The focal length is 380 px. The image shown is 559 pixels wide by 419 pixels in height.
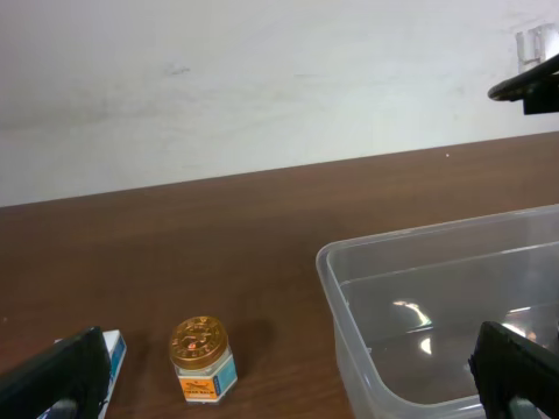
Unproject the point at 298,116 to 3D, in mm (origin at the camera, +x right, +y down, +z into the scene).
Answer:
(31, -147, 600)

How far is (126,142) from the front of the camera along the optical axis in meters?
0.58

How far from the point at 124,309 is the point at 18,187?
1.164 feet

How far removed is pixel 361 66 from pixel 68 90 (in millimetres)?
427

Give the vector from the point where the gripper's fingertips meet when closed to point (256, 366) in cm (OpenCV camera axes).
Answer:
(-2.0, 8.8, 20.0)

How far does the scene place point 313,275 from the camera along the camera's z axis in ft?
1.27

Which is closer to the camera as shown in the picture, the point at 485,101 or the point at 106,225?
the point at 106,225

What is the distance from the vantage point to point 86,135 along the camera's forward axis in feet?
1.86

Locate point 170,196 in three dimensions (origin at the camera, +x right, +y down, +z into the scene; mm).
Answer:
(-163, -20, 578)

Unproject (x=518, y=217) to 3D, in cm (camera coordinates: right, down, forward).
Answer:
(17.7, 0.6, 27.0)

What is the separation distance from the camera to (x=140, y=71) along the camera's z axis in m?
0.54

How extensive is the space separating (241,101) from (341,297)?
43.3 cm

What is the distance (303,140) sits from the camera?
618 millimetres

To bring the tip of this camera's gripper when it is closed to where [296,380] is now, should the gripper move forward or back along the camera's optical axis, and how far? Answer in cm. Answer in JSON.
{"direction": "forward", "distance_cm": 18.6}

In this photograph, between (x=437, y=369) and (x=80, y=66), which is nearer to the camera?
(x=437, y=369)

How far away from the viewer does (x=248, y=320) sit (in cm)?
33.8

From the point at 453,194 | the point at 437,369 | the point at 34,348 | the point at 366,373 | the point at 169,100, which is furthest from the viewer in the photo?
the point at 169,100

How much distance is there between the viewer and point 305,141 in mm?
619

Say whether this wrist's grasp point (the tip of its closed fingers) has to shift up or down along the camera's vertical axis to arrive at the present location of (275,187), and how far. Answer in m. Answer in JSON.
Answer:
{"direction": "up", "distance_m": 0.066}

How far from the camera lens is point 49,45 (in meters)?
0.51

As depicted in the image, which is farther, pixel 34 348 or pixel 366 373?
pixel 34 348

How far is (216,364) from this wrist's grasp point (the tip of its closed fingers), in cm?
17.8

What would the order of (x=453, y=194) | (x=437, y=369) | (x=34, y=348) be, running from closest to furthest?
(x=437, y=369) → (x=34, y=348) → (x=453, y=194)

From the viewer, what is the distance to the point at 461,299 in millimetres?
297

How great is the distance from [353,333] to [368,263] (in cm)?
8.2

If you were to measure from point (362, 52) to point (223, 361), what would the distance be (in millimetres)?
491

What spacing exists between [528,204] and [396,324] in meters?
0.30
